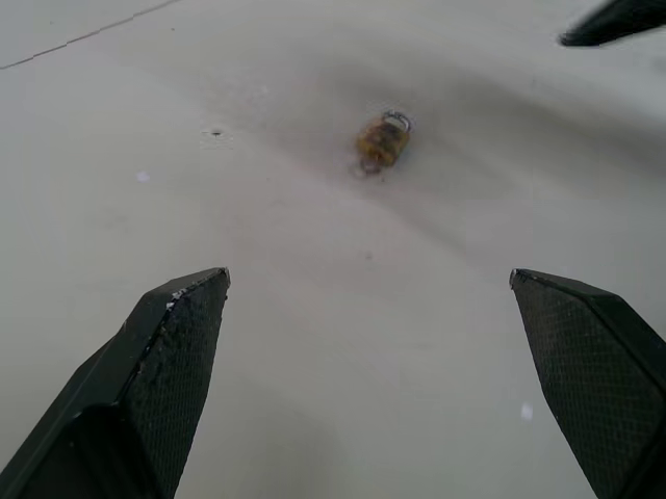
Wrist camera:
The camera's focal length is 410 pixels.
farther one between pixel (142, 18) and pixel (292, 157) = pixel (142, 18)
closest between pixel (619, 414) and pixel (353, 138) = pixel (619, 414)
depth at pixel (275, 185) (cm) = 20
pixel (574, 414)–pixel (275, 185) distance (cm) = 16
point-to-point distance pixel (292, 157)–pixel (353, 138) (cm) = 4
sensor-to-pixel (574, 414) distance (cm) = 7
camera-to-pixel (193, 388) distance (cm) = 8
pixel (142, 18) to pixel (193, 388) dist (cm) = 27
